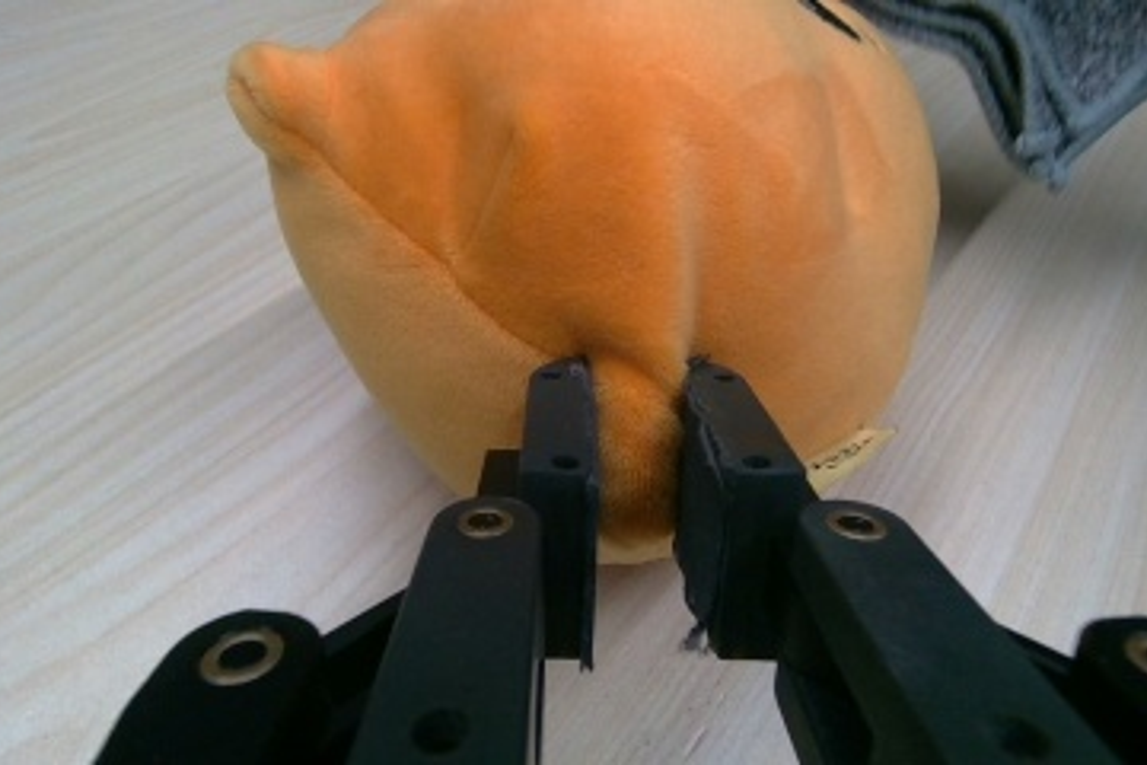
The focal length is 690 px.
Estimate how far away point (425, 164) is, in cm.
9.7
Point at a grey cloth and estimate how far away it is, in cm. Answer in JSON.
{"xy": [1068, 58], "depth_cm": 19.1}
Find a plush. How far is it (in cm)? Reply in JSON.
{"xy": [613, 183], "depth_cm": 9.0}
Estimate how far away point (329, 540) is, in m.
0.16
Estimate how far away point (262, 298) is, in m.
0.20
